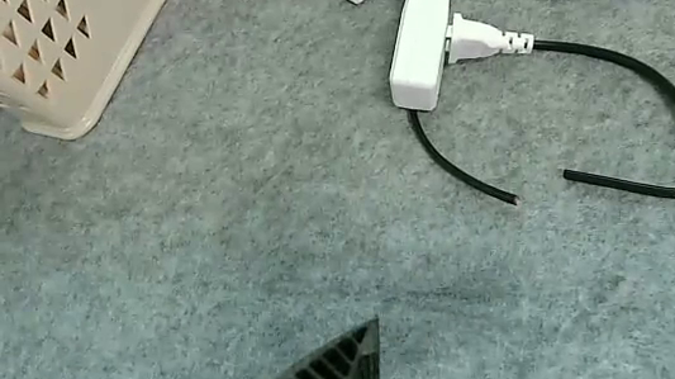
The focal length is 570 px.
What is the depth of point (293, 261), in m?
0.265
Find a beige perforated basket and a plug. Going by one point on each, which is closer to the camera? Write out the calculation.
Beige perforated basket: pixel (63, 36), depth ≈ 32.8 cm
Plug: pixel (480, 36), depth ≈ 25.3 cm
Comparison: 25.3 < 32.8
Closer: plug
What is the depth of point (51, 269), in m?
0.316
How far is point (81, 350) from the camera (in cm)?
28.6
